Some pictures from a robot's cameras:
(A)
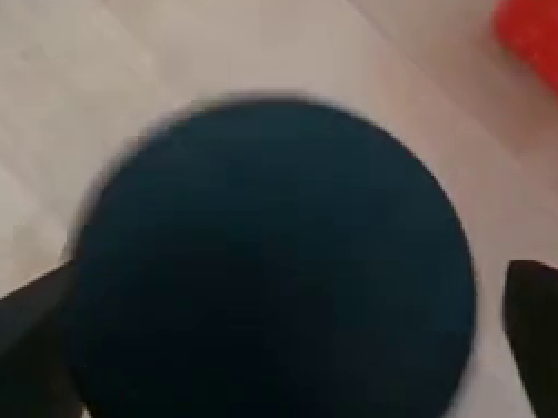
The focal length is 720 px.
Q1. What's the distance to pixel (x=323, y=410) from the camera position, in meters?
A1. approx. 0.076 meters

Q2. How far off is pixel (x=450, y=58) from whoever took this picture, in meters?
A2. approx. 0.191 meters

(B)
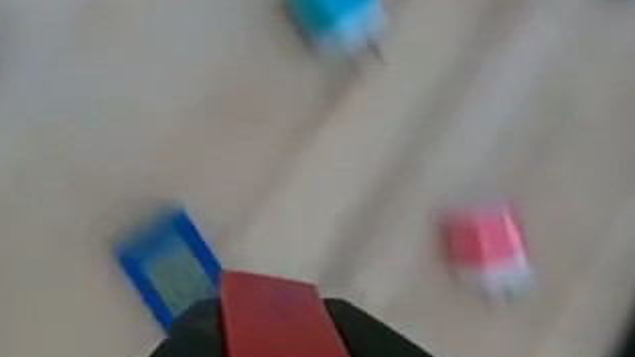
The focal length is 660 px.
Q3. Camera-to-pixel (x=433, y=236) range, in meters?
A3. approx. 0.345 meters

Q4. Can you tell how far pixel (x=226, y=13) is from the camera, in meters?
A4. approx. 0.292 meters

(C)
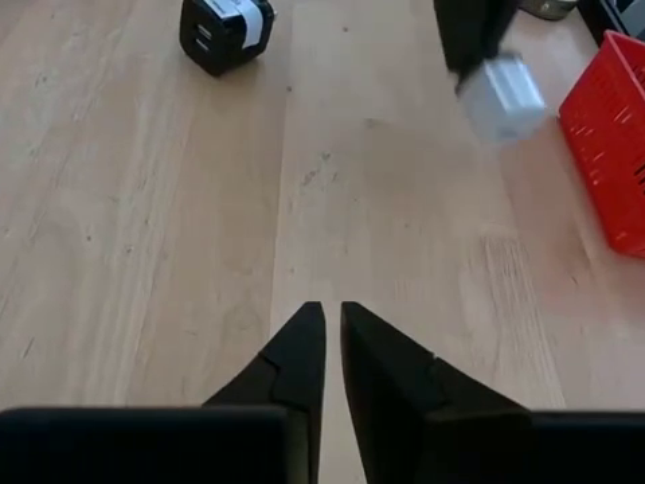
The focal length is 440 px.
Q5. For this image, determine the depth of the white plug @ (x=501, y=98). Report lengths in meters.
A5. approx. 0.216 meters

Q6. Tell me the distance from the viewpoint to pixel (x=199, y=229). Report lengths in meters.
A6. approx. 0.182 meters

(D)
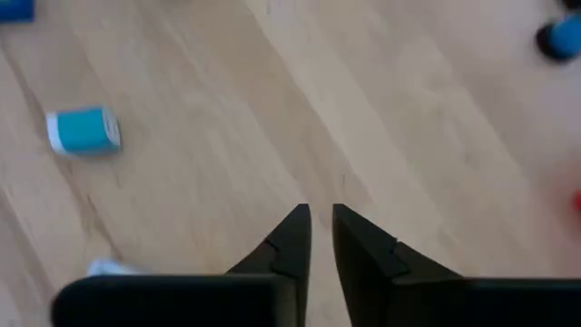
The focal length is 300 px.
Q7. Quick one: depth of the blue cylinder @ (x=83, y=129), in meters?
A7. approx. 0.199 meters

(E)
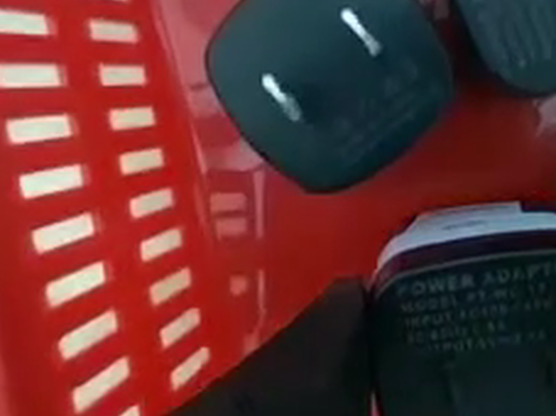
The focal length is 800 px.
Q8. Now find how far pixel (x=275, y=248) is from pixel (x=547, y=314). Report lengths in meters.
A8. approx. 0.064 meters

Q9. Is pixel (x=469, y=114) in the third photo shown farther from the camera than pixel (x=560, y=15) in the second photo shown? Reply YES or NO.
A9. NO

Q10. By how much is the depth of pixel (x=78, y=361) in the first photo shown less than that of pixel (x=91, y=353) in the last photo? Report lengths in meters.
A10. 0.036 meters

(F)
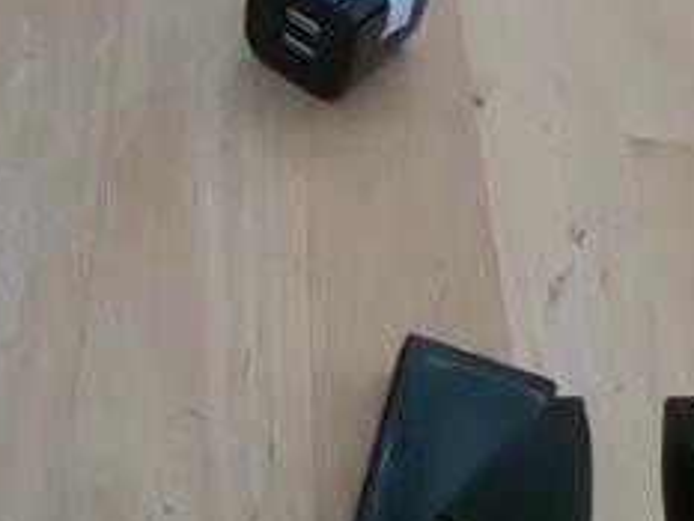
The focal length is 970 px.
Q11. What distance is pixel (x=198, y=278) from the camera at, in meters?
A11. approx. 0.223 meters

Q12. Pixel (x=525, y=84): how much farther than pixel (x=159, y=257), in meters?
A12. approx. 0.056 meters

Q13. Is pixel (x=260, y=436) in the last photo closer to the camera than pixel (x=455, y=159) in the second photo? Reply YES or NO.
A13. YES

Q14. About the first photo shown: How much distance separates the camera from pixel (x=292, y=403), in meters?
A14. approx. 0.076 meters

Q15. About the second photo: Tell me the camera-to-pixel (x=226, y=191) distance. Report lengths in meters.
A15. approx. 0.293 meters

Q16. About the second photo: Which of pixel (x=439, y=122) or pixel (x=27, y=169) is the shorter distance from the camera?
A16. pixel (x=27, y=169)

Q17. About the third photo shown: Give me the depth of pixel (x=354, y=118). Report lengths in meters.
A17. approx. 0.255 meters

